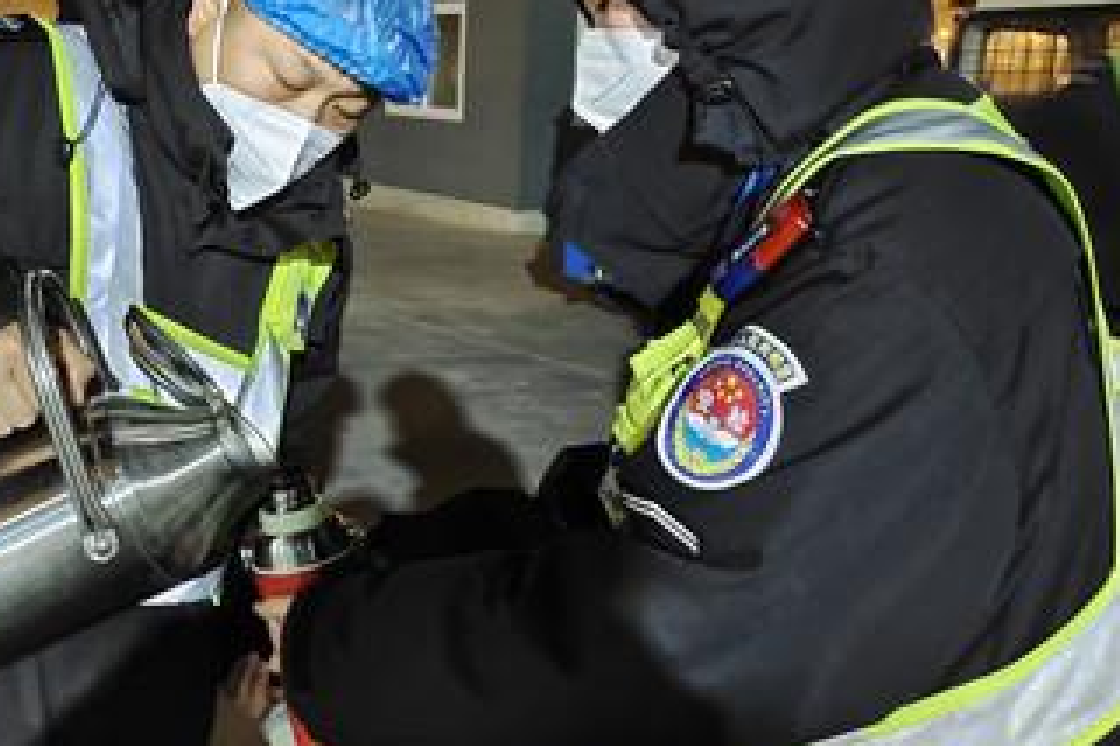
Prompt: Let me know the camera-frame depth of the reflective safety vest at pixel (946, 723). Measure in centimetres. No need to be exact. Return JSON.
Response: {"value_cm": 96}

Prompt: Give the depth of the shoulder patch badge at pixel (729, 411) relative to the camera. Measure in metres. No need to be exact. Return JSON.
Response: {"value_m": 0.91}

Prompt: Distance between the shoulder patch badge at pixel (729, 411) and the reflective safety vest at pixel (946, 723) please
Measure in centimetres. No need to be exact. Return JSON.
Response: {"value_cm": 24}

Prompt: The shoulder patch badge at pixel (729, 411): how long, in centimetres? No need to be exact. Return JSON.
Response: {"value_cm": 10}

